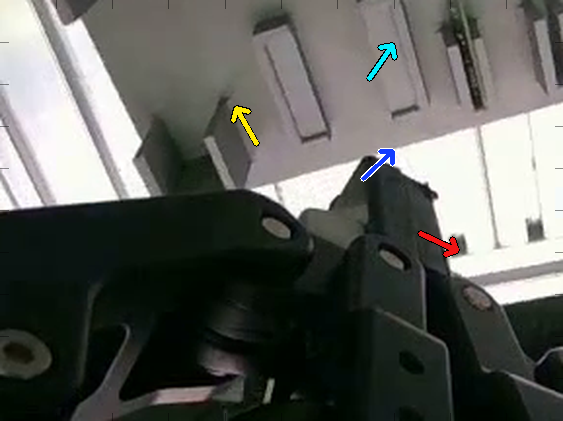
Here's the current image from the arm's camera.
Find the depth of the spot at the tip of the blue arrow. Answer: 37.3 centimetres.
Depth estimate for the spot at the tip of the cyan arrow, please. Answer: 32.9 centimetres.
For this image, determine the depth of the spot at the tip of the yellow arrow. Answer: 36.0 centimetres.
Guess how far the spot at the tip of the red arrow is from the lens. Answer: 40.3 centimetres.
